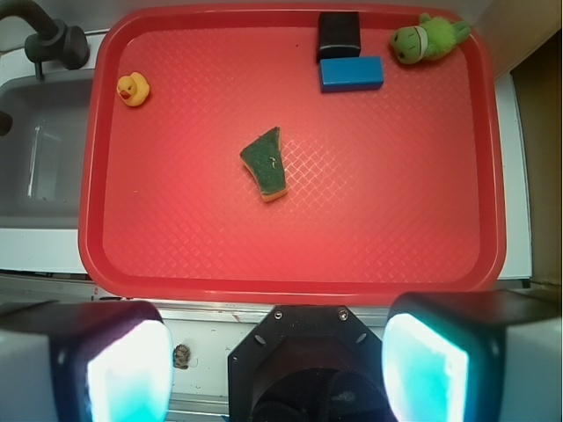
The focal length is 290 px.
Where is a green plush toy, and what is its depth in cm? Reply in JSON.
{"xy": [428, 39], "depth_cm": 26.2}
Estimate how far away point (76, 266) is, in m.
0.293
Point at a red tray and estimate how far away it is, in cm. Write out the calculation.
Position in the image: (291, 272)
Opposite edges: (85, 155), (500, 155)
Span in the image = 500 − 85 = 415 px
Actual span ≈ 41.0 cm
Distance from the camera = focal length × actual span / span in the image = 290 × 41.0 / 415 = 28.7 cm
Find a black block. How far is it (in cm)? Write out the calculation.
Position in the image: (339, 35)
Opposite edges: (318, 36), (360, 36)
Span in the image = 360 − 318 = 42 px
Actual span ≈ 4.0 cm
Distance from the camera = focal length × actual span / span in the image = 290 × 4.0 / 42 = 27.6 cm
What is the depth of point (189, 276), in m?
0.282
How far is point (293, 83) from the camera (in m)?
0.294
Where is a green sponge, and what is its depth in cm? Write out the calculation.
Position in the image: (267, 163)
Opposite edges: (257, 139), (286, 192)
Span in the image = √((286 − 257)² + (192 − 139)²) = 60 px
Actual span ≈ 5.4 cm
Distance from the camera = focal length × actual span / span in the image = 290 × 5.4 / 60 = 26.1 cm
